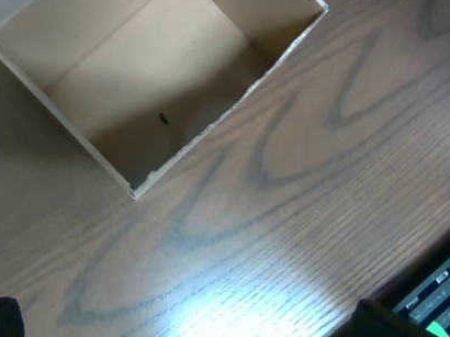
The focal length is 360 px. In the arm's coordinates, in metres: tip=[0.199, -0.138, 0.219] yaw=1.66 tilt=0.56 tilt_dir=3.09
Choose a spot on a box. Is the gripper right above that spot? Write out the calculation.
Box: pixel (142, 65)
Where the gripper would land: (158, 255)
Gap right in the picture ≈ -0.017 m
Gap up in the picture ≈ 0.177 m
Picture right, in the arm's axes = (cos(yaw), sin(yaw)) = (cos(1.66), sin(1.66)) = (-0.089, 0.996)
Picture up, in the arm's axes = (-sin(yaw), cos(yaw)) = (-0.996, -0.089)
Move = gap right × picture right + gap up × picture up = -0.017 × (-0.089, 0.996) + 0.177 × (-0.996, -0.089) = (-0.175, -0.033) m
New position = tip + move = (0.199, -0.138) + (-0.175, -0.033) = (0.024, -0.171) m
Distance to move = √((-0.175)² + (-0.033)²) = 0.178 m
Lined up (within 0.02 m)? 0.178 ≥ 0.02, so no
